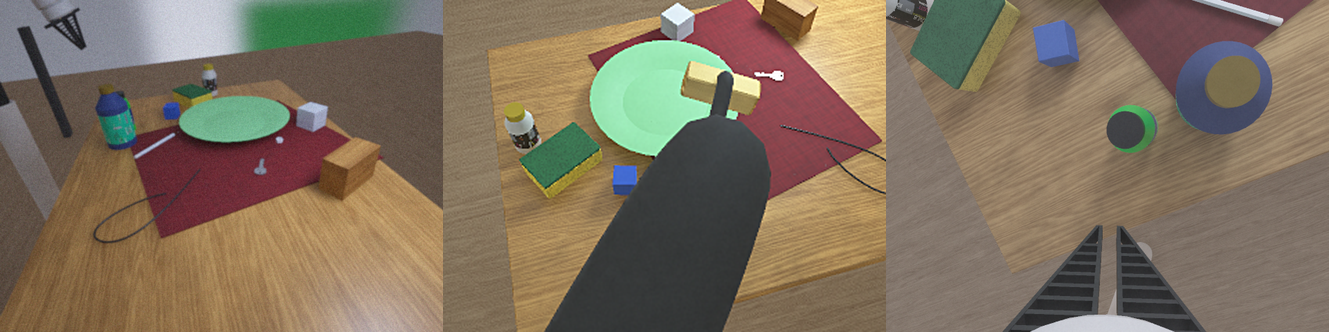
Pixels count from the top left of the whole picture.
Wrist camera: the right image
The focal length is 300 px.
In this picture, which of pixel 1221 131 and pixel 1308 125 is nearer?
pixel 1221 131

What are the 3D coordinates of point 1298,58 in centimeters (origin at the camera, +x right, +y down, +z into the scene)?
(18.4, -10.4, 28.7)

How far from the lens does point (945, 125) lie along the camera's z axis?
0.39 metres

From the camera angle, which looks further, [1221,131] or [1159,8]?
[1159,8]

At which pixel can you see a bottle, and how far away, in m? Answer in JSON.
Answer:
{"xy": [1132, 128], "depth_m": 0.235}

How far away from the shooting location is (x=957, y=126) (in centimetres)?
38.1

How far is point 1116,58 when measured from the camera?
1.066ft

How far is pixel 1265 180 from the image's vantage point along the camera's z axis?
1059 mm

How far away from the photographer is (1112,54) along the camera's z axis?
1.066ft

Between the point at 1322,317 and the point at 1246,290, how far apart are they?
271mm

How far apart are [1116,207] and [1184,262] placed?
92.8 centimetres

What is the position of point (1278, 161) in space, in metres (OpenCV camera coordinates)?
(0.175, -0.005, 0.304)

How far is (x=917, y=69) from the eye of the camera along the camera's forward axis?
382 mm

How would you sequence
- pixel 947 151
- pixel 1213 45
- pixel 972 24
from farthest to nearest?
pixel 947 151 → pixel 972 24 → pixel 1213 45

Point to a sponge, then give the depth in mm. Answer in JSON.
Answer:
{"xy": [964, 40], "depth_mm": 319}

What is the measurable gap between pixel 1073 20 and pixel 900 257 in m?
1.64

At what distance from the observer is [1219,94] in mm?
180

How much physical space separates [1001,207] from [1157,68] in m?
0.26

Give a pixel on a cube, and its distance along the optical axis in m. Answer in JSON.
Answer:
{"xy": [1055, 43], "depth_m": 0.302}

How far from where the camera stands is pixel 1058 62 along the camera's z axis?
0.32 metres

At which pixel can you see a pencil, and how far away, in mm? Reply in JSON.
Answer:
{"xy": [1244, 11], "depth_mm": 283}
